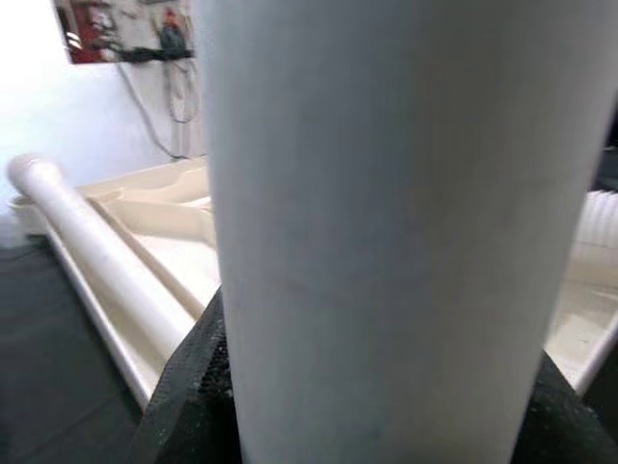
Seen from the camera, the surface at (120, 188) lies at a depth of 38.3cm.
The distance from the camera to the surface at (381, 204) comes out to 4.2cm.
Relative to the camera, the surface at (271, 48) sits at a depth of 3.8cm.
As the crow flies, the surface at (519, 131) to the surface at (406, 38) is 1.5cm.
